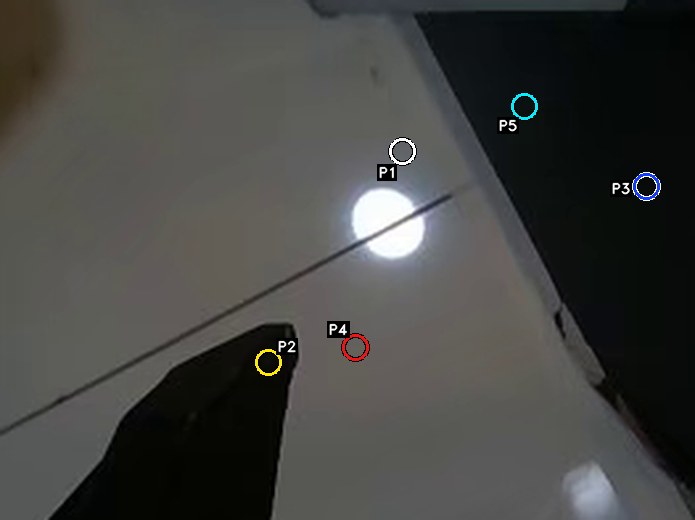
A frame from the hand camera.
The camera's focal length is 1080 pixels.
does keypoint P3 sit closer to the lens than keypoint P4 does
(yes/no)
Yes.
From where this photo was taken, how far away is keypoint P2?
10.8 cm.
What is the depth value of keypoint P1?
64.2 cm.
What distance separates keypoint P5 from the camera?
59.4 cm.
